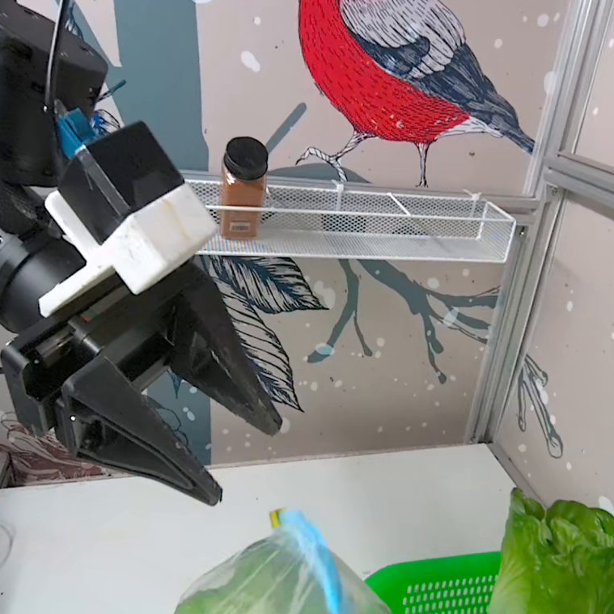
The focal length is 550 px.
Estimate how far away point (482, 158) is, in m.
0.738
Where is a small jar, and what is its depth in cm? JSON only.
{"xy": [246, 162], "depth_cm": 53.2}
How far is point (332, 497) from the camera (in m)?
0.753
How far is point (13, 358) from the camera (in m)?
0.231
